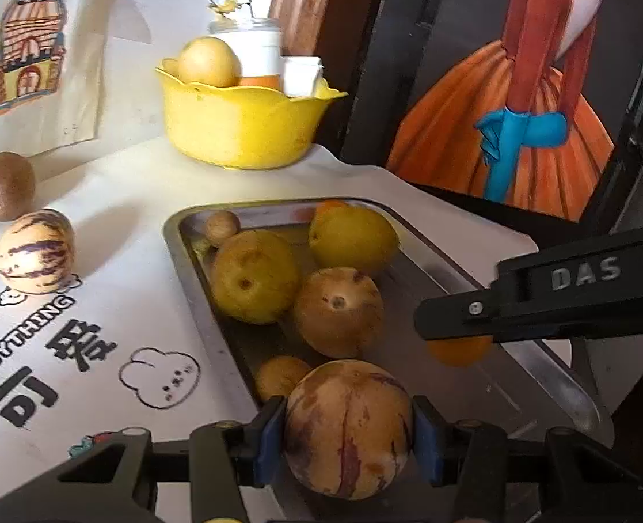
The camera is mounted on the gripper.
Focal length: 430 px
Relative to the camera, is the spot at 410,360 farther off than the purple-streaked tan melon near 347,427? yep
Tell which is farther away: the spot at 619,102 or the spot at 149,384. The spot at 619,102 lies farther out.
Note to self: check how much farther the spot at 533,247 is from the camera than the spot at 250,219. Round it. Close to 12 centimetres.
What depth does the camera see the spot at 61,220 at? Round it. Close to 22 centimetres.
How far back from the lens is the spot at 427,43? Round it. Approximately 70 centimetres.
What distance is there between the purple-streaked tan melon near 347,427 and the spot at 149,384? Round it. Just about 12 centimetres.
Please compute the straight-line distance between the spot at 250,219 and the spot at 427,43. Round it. It comes to 57 centimetres.
